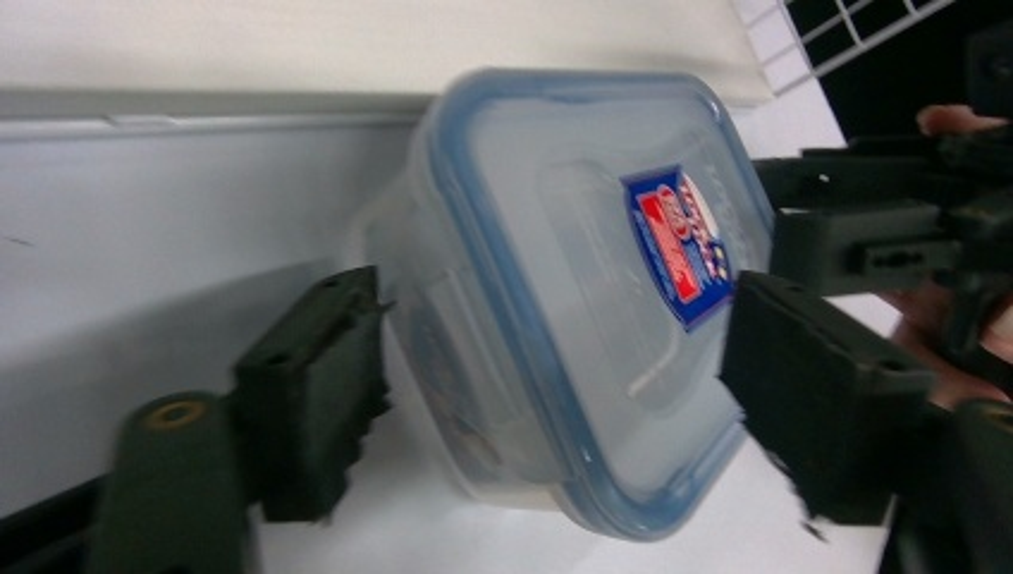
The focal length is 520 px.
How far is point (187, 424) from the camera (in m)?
0.061
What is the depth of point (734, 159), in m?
0.160
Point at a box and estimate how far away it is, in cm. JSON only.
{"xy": [574, 297], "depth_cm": 9.4}
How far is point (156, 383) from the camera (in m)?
0.094
